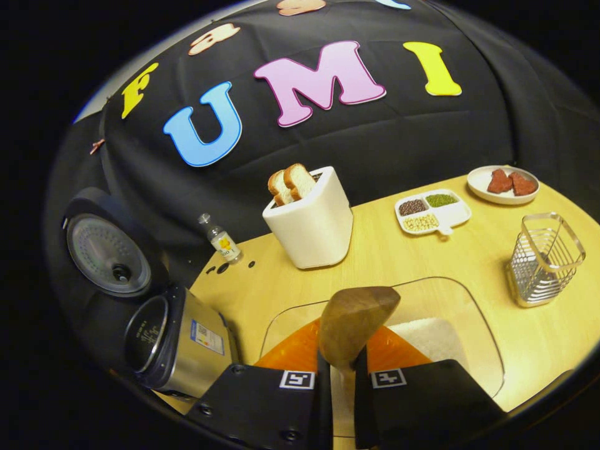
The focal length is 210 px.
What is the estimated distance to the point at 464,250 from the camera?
10.44 inches

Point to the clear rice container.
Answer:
(439, 325)

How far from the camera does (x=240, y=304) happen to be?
18.07 inches

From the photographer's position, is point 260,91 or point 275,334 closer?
point 275,334

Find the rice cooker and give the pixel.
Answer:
(172,340)

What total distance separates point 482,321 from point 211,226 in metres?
0.711

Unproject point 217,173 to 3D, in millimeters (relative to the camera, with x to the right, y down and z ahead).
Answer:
(-314, -213, 681)

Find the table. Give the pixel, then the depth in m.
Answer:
[377,250], 0.392 m

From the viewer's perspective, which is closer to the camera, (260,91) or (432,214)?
(432,214)

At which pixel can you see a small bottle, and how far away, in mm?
(221,240), 611 mm

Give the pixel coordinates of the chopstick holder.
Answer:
(544, 259)

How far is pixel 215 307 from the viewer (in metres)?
0.491

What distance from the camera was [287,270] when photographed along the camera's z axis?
1.595 ft

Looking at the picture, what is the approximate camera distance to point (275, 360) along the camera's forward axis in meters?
0.079

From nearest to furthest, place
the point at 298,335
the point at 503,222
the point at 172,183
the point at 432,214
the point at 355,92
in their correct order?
the point at 298,335 < the point at 503,222 < the point at 432,214 < the point at 355,92 < the point at 172,183

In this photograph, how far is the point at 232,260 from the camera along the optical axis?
2.132 feet

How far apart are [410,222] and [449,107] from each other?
0.543 metres

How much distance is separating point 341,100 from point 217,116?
416 millimetres

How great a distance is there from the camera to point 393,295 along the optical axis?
82 mm

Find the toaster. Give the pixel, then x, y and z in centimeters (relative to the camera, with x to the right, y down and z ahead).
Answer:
[310, 215], at (1.9, -1.8, 35.1)

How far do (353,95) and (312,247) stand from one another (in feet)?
1.729

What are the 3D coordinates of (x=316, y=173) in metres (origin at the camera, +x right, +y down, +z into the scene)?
(0.037, -0.140, 0.468)

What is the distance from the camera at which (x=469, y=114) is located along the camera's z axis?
426 mm
